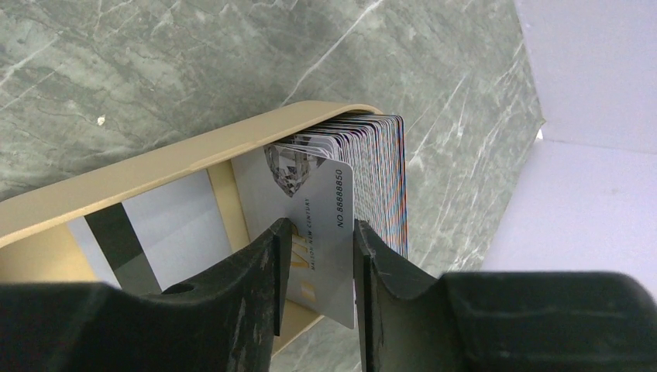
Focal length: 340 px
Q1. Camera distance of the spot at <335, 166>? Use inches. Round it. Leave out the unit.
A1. 5

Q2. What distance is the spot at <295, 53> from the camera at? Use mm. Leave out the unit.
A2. 175

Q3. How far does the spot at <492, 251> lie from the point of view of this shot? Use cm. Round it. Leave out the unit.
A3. 48

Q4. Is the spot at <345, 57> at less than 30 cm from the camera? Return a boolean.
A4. True

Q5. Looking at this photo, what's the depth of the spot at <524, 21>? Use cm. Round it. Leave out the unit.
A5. 35

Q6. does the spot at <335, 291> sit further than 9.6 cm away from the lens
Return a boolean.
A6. True

